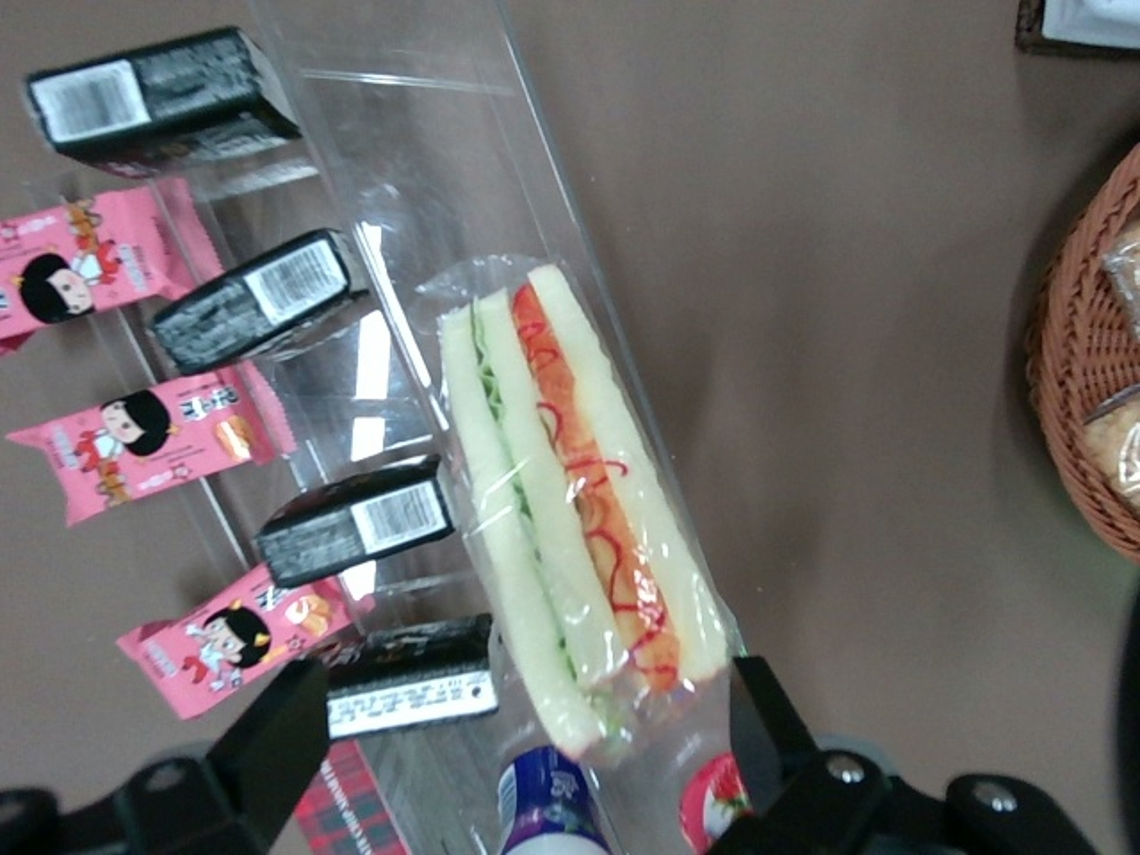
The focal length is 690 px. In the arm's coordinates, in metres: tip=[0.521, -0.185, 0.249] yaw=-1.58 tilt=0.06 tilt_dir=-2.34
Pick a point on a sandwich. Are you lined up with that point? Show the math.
Sandwich: pixel (581, 533)
Where the gripper would land: (536, 638)
Error right in the image ≈ 0.012 m
Error up in the image ≈ 0.020 m
Image right, in the arm's axes = (cos(yaw), sin(yaw)) = (cos(-1.58), sin(-1.58)) = (-0.009, -1.000)
Image up, in the arm's axes = (-sin(yaw), cos(yaw)) = (1.000, -0.009)
Move = error right · image right + error up · image up = 0.012 · (-0.009, -1.000) + 0.020 · (1.000, -0.009) = (0.020, -0.012) m
Target = tip + move = (0.521, -0.185) + (0.020, -0.012) = (0.541, -0.197) m
Distance to move = √(0.020² + (-0.012)²) = 0.023 m
Lined up (within 0.02 m)? 0.023 ≥ 0.02, so no
